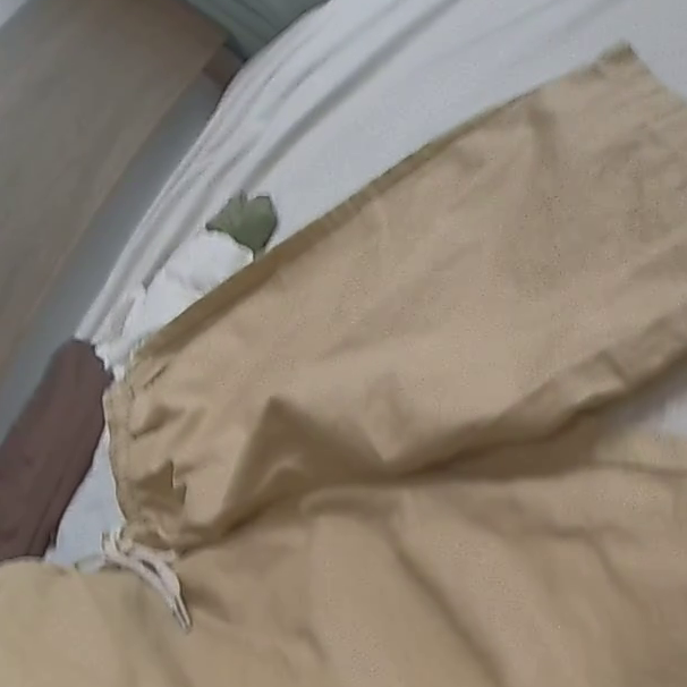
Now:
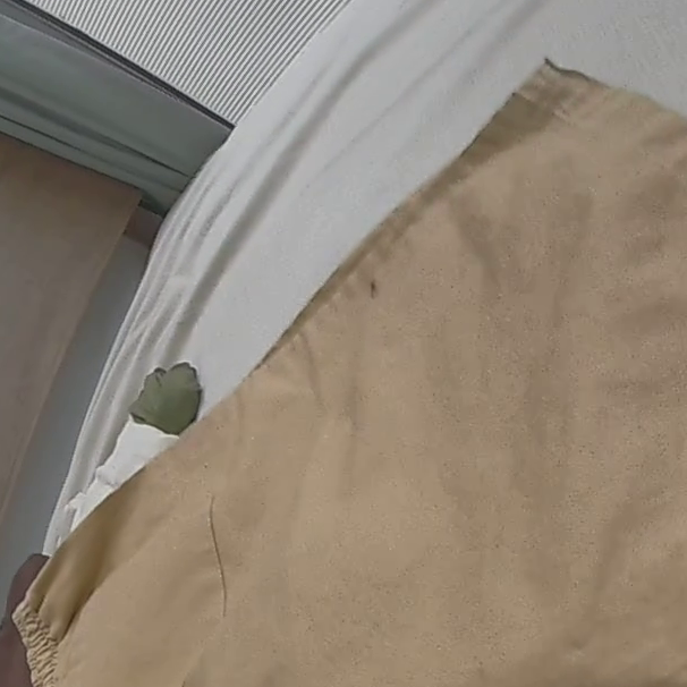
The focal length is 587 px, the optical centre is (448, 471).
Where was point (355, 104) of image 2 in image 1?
[467, 14]
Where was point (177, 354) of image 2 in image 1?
[254, 187]
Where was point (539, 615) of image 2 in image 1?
[534, 357]
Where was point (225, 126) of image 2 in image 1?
out of view
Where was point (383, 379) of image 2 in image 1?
[455, 228]
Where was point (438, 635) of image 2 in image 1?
[469, 366]
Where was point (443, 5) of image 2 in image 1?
out of view
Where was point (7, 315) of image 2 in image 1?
[78, 120]
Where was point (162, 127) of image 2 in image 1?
out of view
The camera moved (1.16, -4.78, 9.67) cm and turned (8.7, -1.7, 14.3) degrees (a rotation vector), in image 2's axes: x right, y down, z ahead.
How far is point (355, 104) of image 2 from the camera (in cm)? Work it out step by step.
Match in image 1: (467, 14)
Lens distortion: too large to triangulate
Depth by eye: about 43.8 cm
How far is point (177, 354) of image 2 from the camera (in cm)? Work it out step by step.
Match in image 1: (254, 187)
Lens distortion: too large to triangulate
Depth by eye: about 58.2 cm
